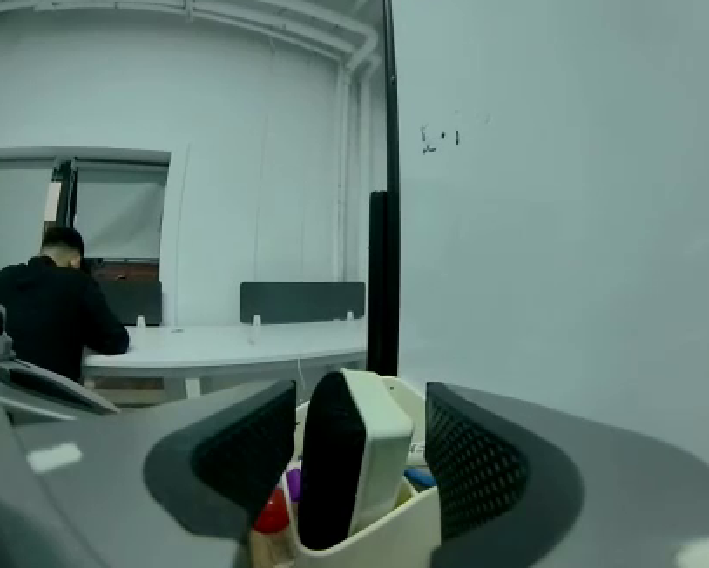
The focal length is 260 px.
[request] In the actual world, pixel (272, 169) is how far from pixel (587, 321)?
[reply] 178 cm
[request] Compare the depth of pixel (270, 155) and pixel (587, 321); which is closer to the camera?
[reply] pixel (587, 321)
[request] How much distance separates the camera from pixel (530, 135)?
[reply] 10 cm
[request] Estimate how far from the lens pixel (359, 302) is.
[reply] 176 cm
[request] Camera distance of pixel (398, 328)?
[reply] 22 cm
